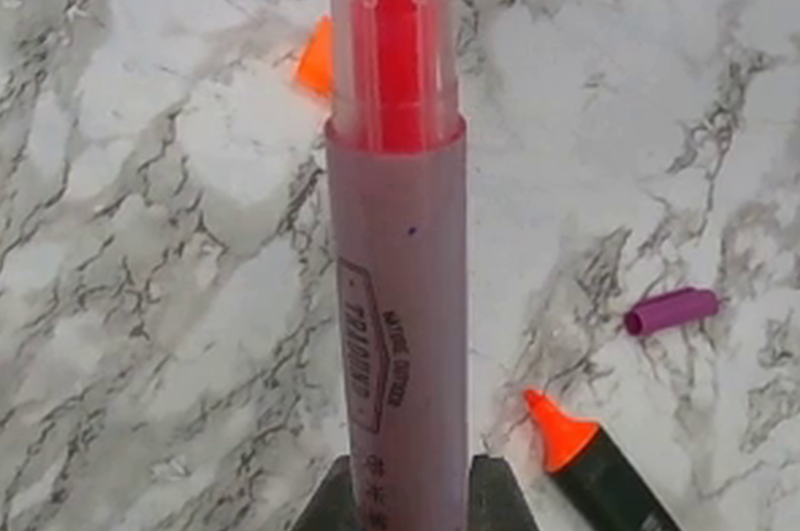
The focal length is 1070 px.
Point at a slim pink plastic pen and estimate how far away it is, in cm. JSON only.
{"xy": [394, 139], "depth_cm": 7.9}
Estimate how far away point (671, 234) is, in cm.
44.1
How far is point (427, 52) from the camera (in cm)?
7.7
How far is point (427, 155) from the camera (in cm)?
8.0
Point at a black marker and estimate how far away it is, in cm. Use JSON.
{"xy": [606, 486], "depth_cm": 36.8}
